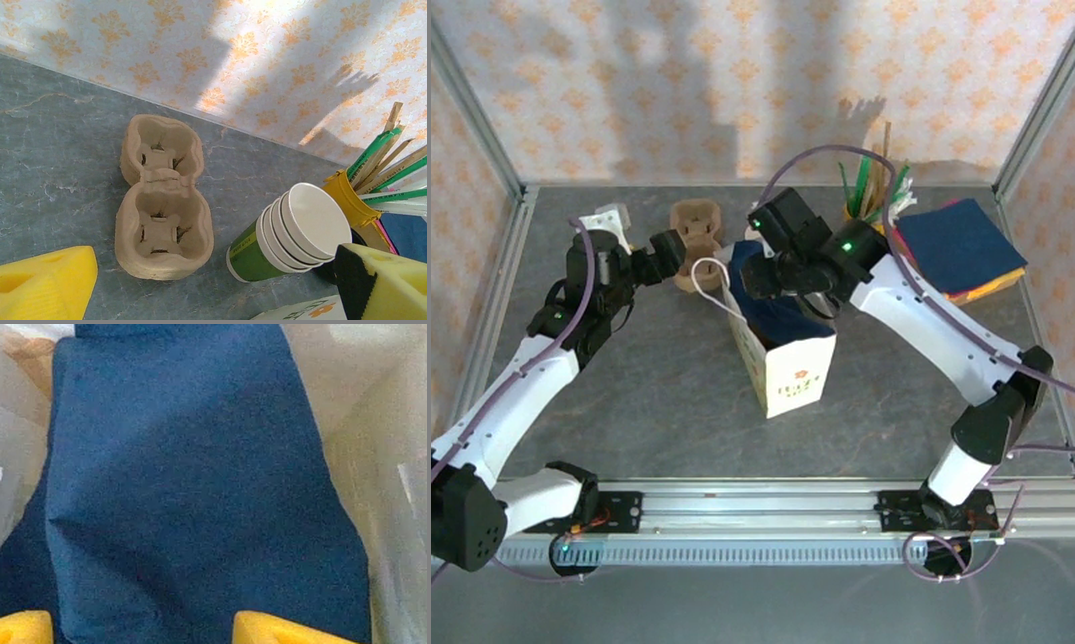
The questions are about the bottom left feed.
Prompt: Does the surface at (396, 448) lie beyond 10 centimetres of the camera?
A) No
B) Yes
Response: B

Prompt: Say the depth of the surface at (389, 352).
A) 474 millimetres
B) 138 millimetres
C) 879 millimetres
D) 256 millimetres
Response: B

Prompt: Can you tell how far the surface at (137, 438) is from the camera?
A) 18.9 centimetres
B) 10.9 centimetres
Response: B

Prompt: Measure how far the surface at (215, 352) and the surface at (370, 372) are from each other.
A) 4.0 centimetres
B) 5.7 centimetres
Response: B

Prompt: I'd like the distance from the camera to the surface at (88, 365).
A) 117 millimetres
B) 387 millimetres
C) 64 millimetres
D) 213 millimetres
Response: A

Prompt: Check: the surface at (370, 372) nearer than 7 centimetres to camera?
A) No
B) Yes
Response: A

